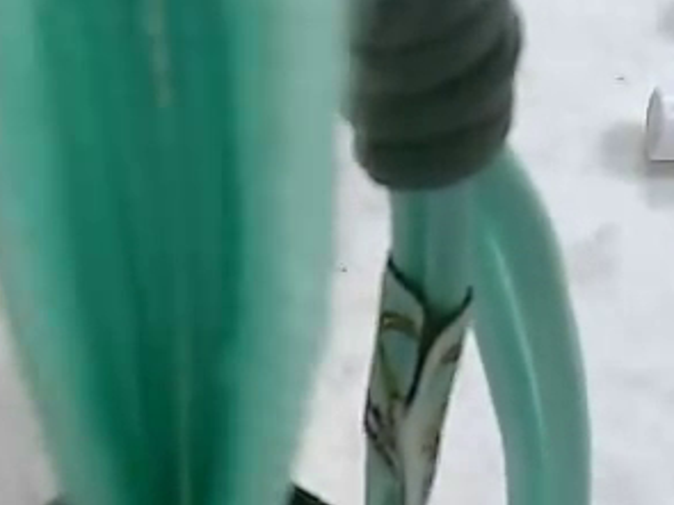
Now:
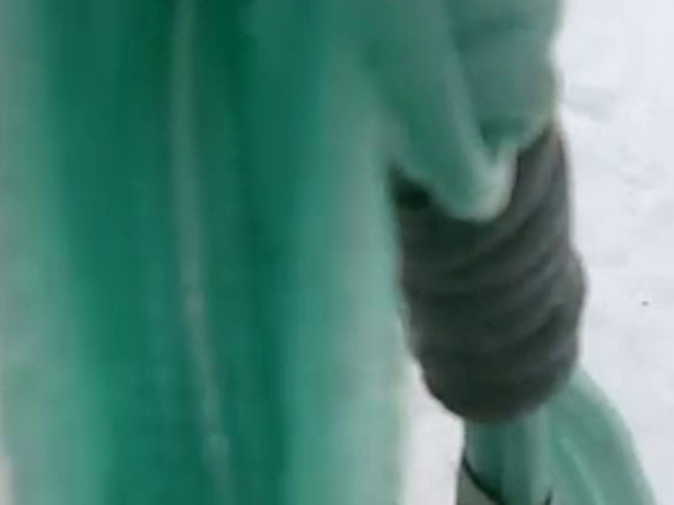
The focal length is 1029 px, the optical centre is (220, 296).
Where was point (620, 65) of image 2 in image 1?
out of view
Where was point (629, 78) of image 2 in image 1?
out of view
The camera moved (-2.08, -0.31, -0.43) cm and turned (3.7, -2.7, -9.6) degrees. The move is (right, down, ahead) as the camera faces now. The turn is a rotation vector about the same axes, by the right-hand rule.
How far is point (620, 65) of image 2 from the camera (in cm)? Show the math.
In image 1: out of view, so can't triangulate
Estimated depth ≈ 34.7 cm
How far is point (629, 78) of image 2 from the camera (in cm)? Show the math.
In image 1: out of view, so can't triangulate
Estimated depth ≈ 34.3 cm
